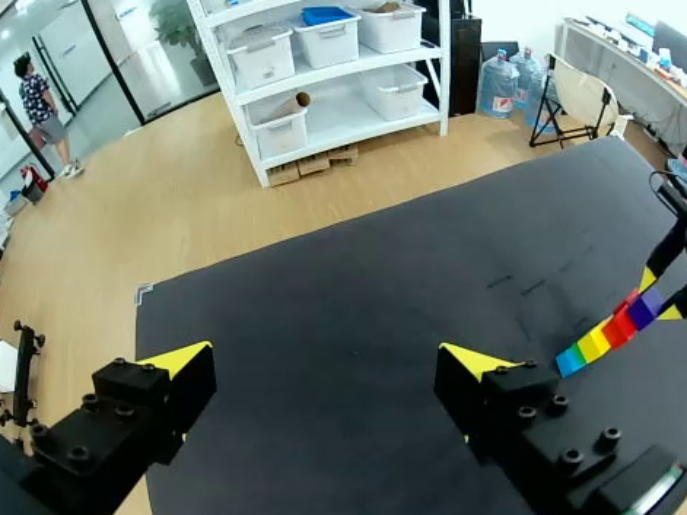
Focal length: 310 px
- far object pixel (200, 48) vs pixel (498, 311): pixel (200, 48)
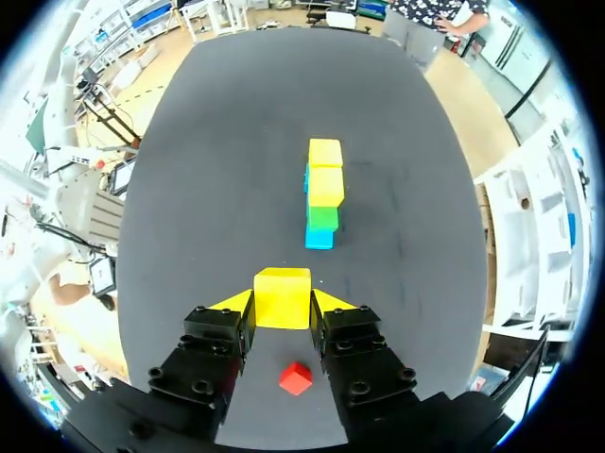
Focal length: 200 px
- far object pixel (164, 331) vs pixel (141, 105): pixel (141, 105)
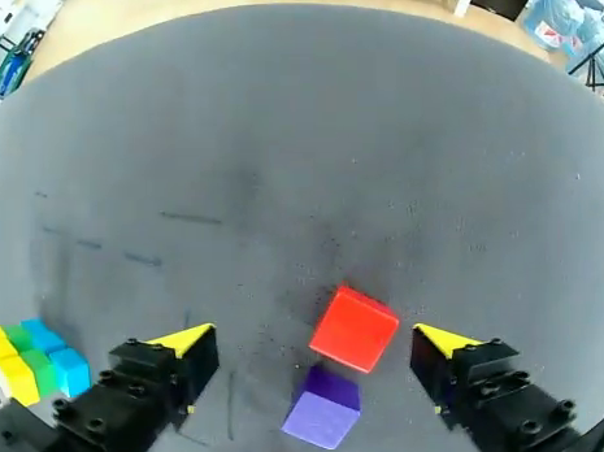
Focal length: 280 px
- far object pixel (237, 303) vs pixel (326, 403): pixel (237, 303)
